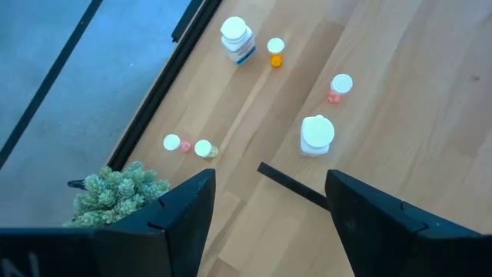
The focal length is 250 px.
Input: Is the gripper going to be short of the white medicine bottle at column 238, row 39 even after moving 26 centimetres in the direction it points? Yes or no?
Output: Yes
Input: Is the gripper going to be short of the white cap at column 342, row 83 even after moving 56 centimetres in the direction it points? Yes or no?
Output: No
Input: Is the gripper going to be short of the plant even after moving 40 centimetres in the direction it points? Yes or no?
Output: No
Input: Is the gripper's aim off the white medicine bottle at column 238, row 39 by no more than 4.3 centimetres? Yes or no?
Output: No
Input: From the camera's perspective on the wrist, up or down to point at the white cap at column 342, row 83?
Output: Up
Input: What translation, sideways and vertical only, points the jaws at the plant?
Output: 18 centimetres to the left and 12 centimetres down
